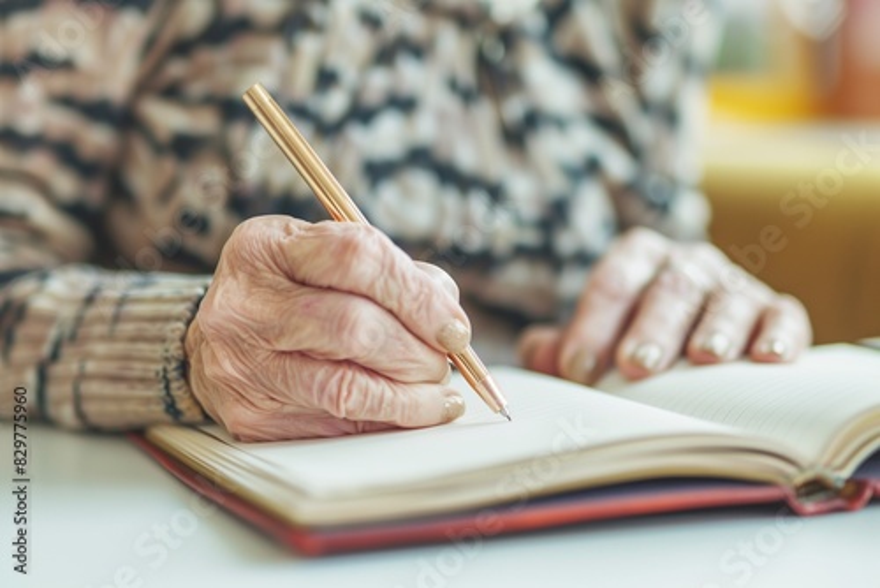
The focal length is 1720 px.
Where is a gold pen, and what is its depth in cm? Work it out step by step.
Pixel: (349, 212)
Endpoints: (250, 88), (507, 419)
Apparent size = sqrt((507 - 250)^2 + (419 - 88)^2) = 419 px
True size: about 12.5 cm
Depth = focal length * true size / apparent size = 1720 * 12.5 / 419 = 51.3 cm
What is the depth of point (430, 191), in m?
0.727
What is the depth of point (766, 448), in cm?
47.7
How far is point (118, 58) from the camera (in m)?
0.659
